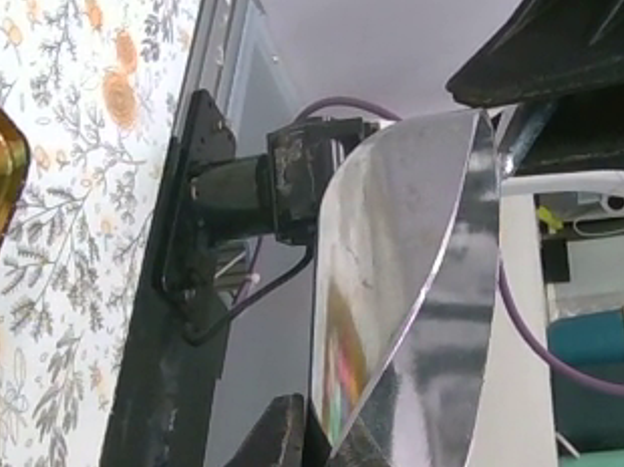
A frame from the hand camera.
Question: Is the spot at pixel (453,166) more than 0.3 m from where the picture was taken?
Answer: No.

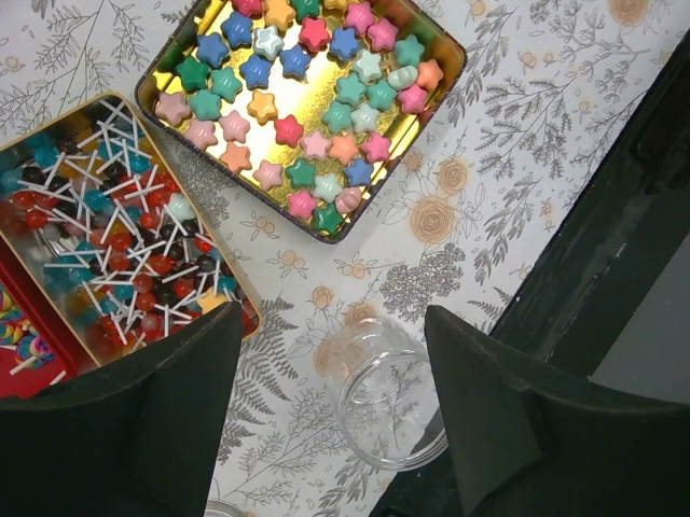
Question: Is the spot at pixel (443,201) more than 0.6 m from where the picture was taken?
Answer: No.

